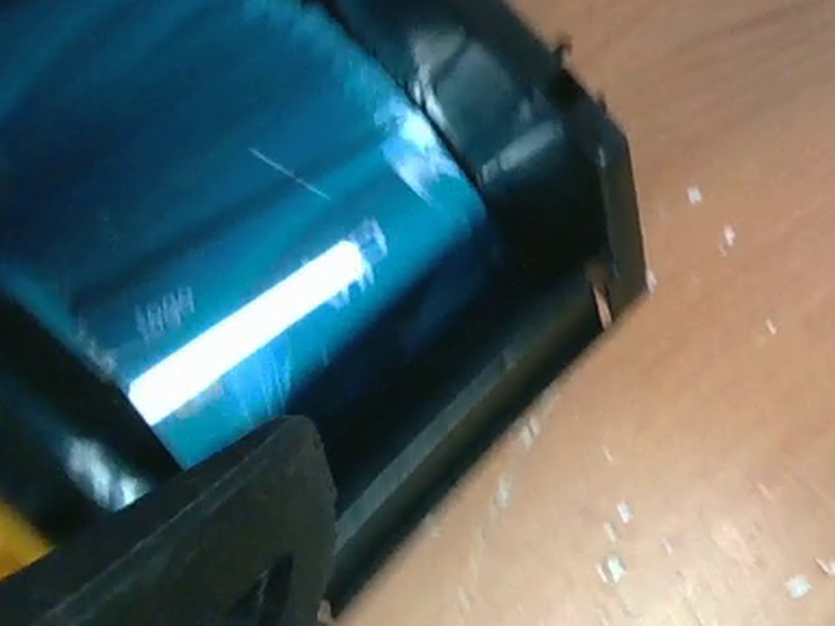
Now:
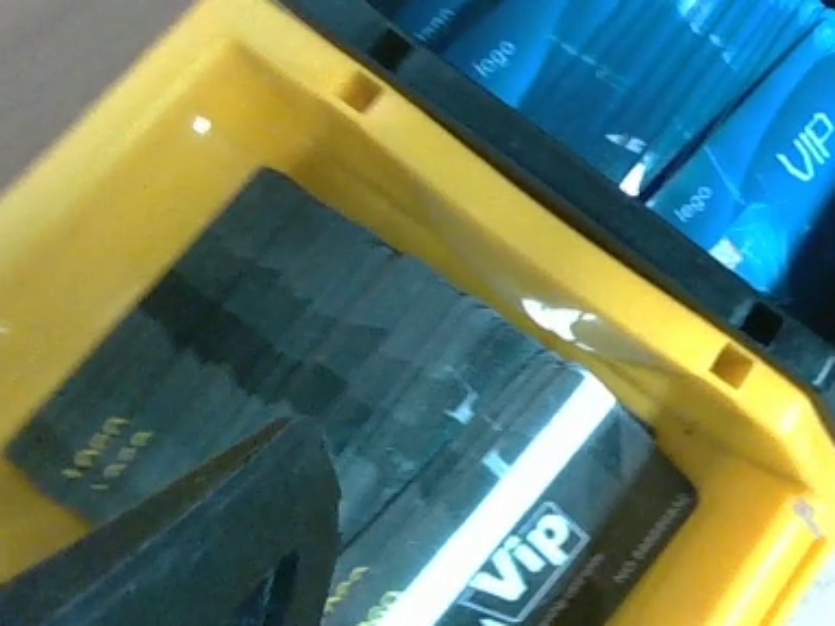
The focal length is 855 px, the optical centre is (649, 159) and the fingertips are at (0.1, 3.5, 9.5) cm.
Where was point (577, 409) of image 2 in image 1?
out of view
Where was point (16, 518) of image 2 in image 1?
out of view
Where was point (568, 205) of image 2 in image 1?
out of view
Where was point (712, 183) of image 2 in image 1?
[199, 291]
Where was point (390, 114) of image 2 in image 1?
out of view
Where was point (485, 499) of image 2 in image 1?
out of view
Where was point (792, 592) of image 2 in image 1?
out of view
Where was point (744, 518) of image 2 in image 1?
out of view
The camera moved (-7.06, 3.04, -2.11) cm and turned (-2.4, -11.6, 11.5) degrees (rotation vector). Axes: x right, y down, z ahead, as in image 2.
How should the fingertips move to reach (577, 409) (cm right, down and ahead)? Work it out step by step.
In image 1: out of view, so can't triangulate
Depth ≈ 21.0 cm
Right of the camera = (x - centre x) × depth / focal length = (577 - 649) × 21.0 / 855 = -1.8 cm
Down from the camera = (y - centre y) × depth / focal length = (409 - 159) × 21.0 / 855 = 6.1 cm
Offset = (right, down, depth) - fingertips = (-1.8, 6.1, 21.0) - (0.1, 3.5, 9.5) = (-1.9, 2.6, 11.5) cm
Between the fingers? no
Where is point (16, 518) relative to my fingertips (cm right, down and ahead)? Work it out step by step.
In image 1: out of view, so can't triangulate
Depth ≈ 18.2 cm
Right of the camera ≈ -13.7 cm
Down from the camera ≈ 7.8 cm
Offset = (right, down, depth) - fingertips = (-13.7, 7.8, 18.2) - (0.1, 3.5, 9.5) = (-13.8, 4.3, 8.7) cm
Between the fingers? no
